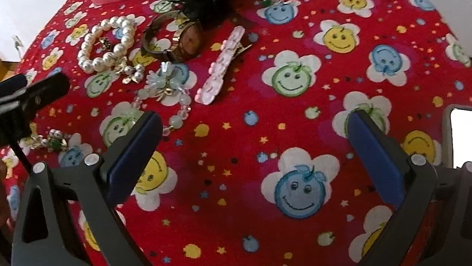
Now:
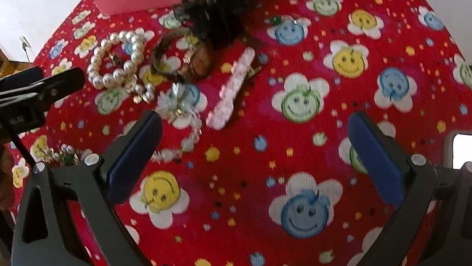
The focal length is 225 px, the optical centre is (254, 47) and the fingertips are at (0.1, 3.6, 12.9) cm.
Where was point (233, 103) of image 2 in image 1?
[222, 78]
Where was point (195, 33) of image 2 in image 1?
[185, 13]
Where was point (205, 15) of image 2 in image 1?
out of view
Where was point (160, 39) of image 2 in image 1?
[150, 22]
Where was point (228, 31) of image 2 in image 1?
[218, 12]
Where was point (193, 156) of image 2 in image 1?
[182, 133]
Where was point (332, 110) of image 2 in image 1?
[324, 84]
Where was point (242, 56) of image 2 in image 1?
[231, 34]
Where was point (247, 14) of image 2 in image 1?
out of view
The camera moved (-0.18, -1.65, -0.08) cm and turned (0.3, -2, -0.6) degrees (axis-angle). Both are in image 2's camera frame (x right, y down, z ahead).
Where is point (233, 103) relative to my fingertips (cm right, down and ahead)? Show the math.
Match in image 1: (222, 78)
Lens distortion: small
With the camera's turn undone = (222, 78) rotated by (-0.3, 2, 0.6) degrees = (230, 79)
Parallax in y = 79 − 103 = -24 px
Pixels from centre = 79 − 47 = 32 px
Depth = (focal length × move down − pixels from centre × move ahead) / parallax = (225 × (-1.65) − 32 × (-0.08)) / (-24) = (-371.25 − (-2.56)) / (-24) = -368.69 / (-24) = 15.4 cm
Right of the camera = (x − centre x) × depth / focal length = (233 − 254) × 15.4 / 225 = -1.4 cm
Down from the camera = (y − centre y) × depth / focal length = (103 − 47) × 15.4 / 225 = 3.8 cm
Offset = (right, down, depth) − fingertips = (-1.4, 3.8, 15.4) − (0.1, 3.6, 12.9) = (-1.5, 0.2, 2.5) cm
Would closing now pinch that exact spot? no
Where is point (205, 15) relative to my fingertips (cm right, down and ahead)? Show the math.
Match in image 1: out of view, so can't triangulate
Depth ≈ 18.3 cm
Right of the camera ≈ -4.1 cm
Down from the camera ≈ -2.7 cm
Offset = (right, down, depth) − fingertips = (-4.1, -2.7, 18.3) − (0.1, 3.6, 12.9) = (-4.2, -6.3, 5.4) cm
Would closing now pinch that exact spot? no
